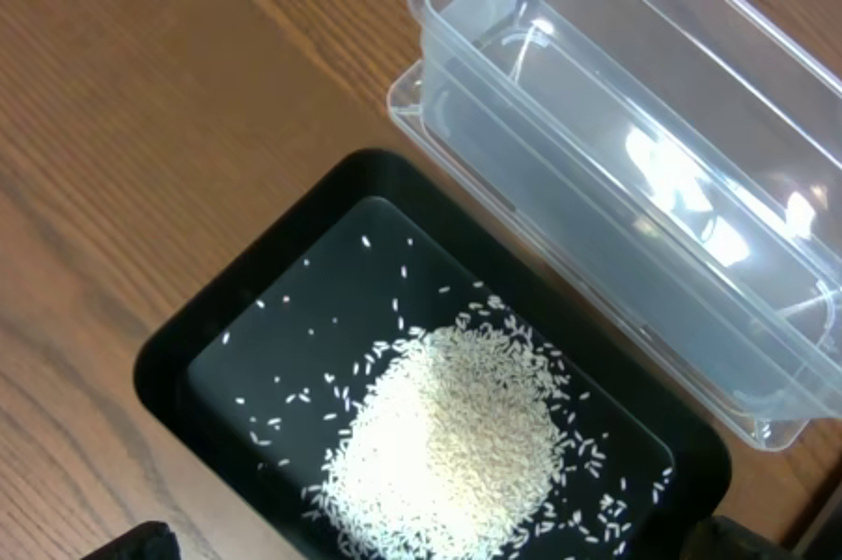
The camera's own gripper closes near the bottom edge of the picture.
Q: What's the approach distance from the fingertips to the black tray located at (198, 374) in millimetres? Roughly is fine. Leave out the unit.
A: 219
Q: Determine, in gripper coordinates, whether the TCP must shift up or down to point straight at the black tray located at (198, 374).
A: down
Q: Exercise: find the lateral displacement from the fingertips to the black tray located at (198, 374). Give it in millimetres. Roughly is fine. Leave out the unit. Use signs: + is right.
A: -128
